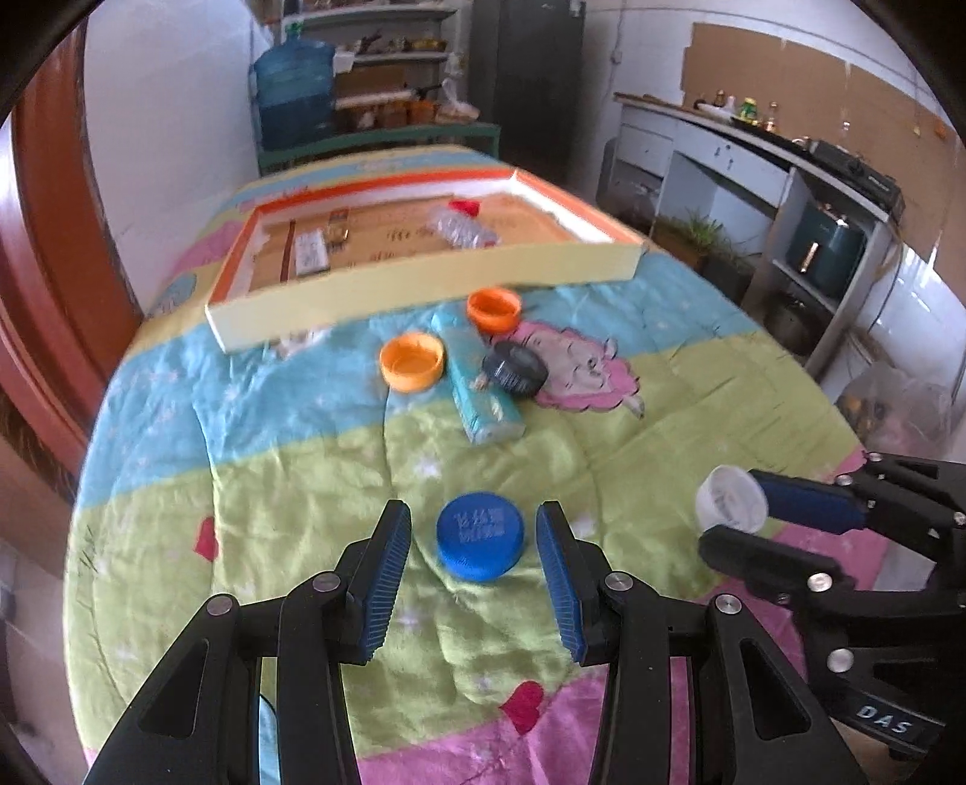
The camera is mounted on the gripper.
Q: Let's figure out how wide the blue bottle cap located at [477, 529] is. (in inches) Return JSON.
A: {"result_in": 1.1}
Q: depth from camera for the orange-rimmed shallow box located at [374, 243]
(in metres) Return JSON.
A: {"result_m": 0.274}
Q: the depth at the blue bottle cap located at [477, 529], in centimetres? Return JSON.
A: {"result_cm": 11.7}
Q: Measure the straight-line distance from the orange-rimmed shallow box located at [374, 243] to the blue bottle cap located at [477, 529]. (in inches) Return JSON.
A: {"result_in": 9.9}
